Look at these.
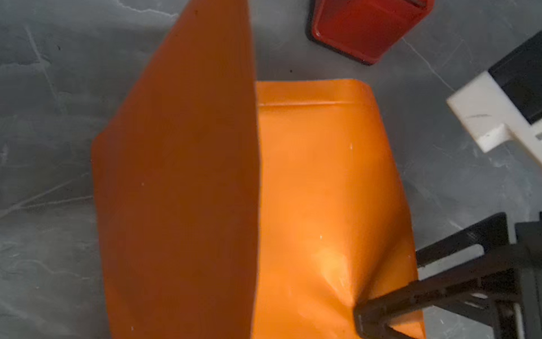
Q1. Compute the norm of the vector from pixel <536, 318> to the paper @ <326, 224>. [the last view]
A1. 3.5 in

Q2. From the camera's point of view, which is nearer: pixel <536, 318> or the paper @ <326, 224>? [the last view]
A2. Pixel <536, 318>

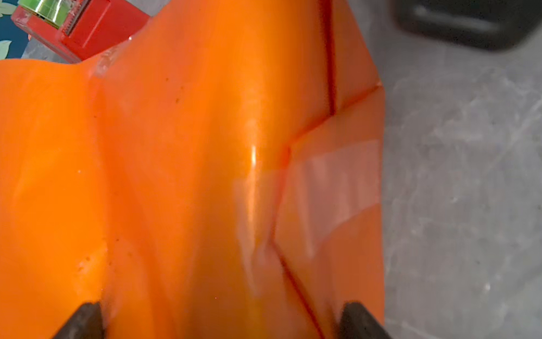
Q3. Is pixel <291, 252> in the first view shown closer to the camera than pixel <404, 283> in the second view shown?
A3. No

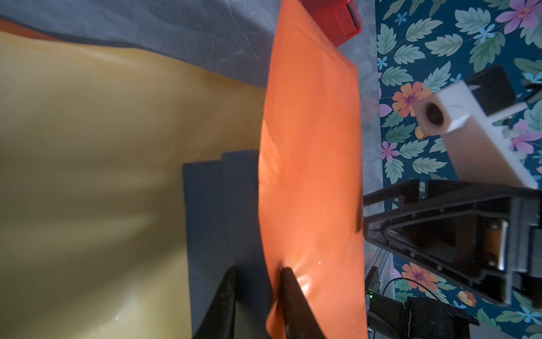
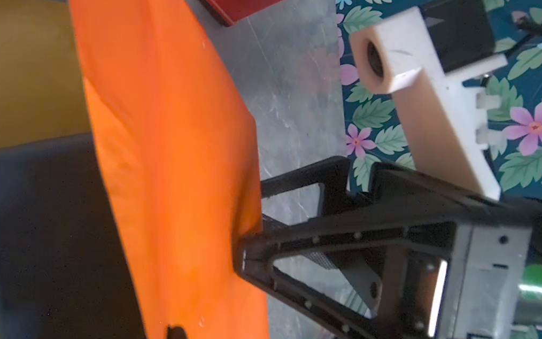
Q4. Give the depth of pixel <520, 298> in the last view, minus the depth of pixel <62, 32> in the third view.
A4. 4.0 in

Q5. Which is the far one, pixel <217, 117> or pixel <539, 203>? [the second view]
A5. Pixel <539, 203>

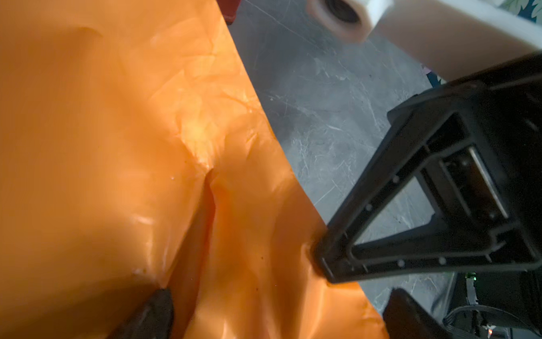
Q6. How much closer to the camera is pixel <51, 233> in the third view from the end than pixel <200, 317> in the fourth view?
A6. 1.7 in

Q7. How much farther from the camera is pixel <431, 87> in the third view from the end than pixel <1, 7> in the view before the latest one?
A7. 14.9 in

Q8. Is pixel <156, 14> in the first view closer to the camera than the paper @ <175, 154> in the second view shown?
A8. No

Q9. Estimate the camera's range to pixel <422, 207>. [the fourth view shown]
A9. 6.2 in

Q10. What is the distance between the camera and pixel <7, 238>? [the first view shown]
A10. 7.5 in

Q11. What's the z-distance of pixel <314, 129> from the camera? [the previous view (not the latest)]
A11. 21.2 in

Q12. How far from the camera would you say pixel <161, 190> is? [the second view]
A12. 3.5 in

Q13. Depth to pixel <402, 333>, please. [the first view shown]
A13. 7.4 in

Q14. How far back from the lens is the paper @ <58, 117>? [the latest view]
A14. 3.0 in

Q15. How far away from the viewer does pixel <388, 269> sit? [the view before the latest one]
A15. 6.5 in

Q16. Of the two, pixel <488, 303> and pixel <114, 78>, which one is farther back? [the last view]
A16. Pixel <488, 303>

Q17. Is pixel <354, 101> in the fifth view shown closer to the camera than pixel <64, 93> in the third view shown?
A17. No

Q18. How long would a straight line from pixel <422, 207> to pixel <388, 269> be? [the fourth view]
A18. 1.1 in

